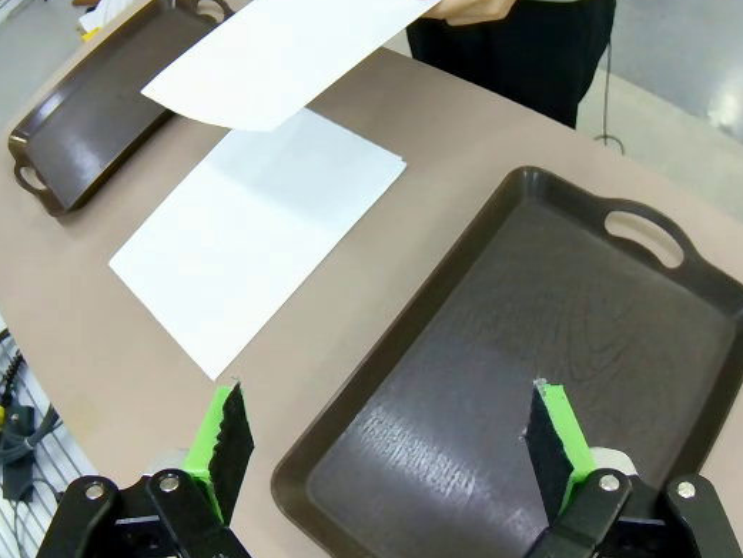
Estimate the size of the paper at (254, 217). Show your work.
True span ≈ 29.5 cm
Edges: (160, 322), (338, 125)
Span in the image = sqrt((338 - 160)^2 + (322 - 125)^2) = 266 px
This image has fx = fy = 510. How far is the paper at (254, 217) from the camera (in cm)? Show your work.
Distance = focal length * true span / span in the image = 510 * 29.5 / 266 = 56.6 cm
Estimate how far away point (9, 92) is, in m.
2.401
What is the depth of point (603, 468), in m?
0.091
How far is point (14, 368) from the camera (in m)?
0.643
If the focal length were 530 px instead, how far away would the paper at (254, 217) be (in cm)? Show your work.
Distance = focal length * true span / span in the image = 530 * 29.5 / 266 = 58.8 cm
